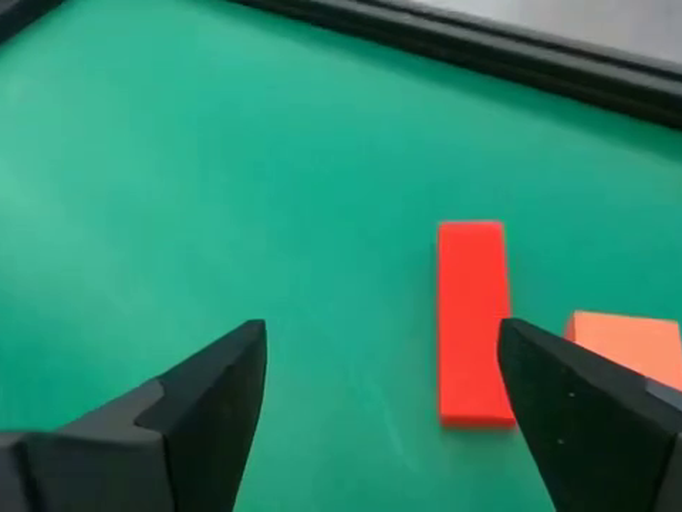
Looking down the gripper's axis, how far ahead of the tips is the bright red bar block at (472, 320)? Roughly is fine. 5 cm
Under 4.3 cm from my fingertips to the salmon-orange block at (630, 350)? no
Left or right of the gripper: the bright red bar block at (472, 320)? right
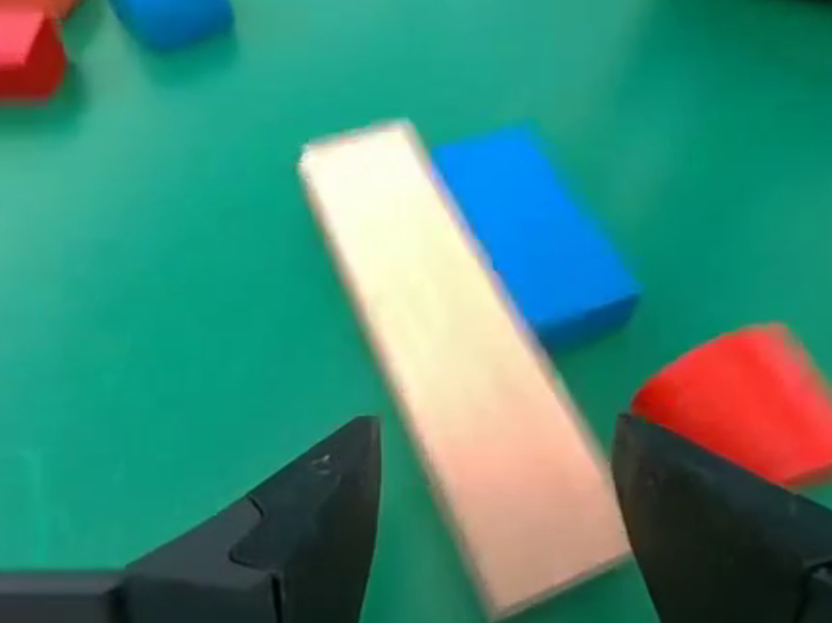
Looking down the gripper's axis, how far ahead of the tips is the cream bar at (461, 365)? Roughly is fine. 2 cm
